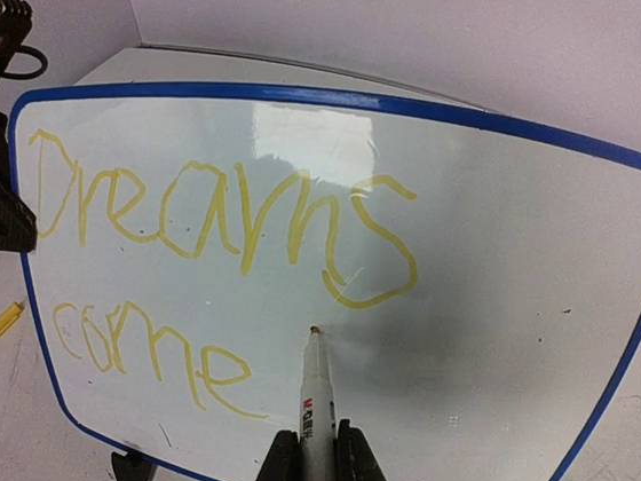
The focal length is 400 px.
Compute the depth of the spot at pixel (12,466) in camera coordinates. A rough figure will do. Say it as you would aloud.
Two hundred eight millimetres
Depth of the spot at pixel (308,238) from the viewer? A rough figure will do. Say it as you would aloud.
One hundred thirty-nine millimetres
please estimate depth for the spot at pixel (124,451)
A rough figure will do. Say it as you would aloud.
Two hundred seven millimetres
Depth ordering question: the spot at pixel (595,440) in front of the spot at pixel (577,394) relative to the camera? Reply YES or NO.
NO
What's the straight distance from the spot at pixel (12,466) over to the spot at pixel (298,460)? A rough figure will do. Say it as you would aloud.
Three hundred three millimetres
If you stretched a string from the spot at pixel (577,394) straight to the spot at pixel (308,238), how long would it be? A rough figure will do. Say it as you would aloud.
One hundred thirty-four millimetres
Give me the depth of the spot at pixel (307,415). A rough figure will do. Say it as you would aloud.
Ninety-nine millimetres
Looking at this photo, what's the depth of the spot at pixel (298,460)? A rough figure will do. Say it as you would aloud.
Seventy-seven millimetres
